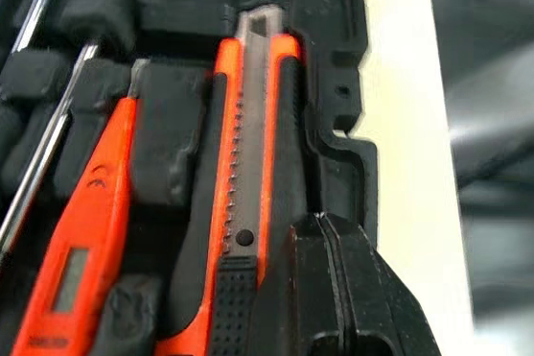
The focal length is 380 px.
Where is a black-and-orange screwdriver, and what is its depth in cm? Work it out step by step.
Pixel: (80, 269)
Edges: (49, 242), (119, 266)
Span in the image = √((119 - 49)² + (266 - 242)²) = 74 px
Real span ≈ 1.8 cm
Distance from the camera = focal length × real span / span in the image = 380 × 1.8 / 74 = 9.2 cm
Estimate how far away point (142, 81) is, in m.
0.123
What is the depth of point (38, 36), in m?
0.137
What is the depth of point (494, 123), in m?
0.355
